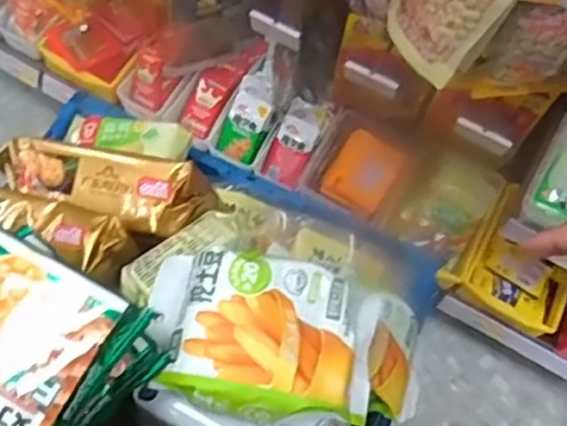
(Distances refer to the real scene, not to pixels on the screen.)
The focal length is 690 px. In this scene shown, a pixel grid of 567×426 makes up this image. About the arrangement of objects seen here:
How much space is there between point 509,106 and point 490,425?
2.070 ft

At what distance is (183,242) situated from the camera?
556mm

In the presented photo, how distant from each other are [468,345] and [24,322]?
1142mm

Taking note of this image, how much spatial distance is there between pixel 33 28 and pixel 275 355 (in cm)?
110.7

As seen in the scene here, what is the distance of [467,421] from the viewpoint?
4.481ft

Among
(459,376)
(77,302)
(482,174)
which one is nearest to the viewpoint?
(77,302)

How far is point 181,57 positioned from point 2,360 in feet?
3.015

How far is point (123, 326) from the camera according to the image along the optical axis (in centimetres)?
44.7

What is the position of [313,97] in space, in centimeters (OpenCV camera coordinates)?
(5.6, -21.9, 130.6)

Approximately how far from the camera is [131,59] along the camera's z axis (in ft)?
4.332

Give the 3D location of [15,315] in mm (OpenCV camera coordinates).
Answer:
(-171, 65, 439)

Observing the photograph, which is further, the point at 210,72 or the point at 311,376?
the point at 210,72

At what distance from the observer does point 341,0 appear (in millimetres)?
1097

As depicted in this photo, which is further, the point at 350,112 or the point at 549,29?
the point at 350,112

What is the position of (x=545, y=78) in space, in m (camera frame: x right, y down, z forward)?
(0.362, -0.186, 0.962)

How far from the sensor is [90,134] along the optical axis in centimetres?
69.1

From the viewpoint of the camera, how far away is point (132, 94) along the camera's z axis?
1.303 m

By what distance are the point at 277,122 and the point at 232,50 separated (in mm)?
169

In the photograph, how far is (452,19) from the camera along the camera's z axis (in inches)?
35.22

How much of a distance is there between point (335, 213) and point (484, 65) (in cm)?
36.9

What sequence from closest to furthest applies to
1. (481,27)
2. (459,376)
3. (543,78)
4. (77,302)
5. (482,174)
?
(77,302) → (481,27) → (543,78) → (482,174) → (459,376)

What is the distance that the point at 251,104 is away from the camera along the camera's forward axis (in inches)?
50.35

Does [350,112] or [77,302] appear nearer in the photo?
[77,302]
